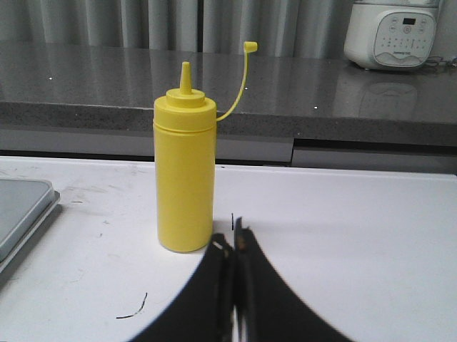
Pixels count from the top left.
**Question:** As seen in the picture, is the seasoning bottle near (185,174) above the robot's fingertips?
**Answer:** yes

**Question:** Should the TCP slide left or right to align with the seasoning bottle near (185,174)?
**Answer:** left

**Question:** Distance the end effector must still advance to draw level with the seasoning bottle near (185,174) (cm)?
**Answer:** roughly 22.4 cm

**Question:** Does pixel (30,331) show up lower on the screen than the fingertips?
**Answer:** yes

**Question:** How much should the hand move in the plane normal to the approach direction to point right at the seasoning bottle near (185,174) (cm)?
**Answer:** 4.5 cm left / 6.3 cm down

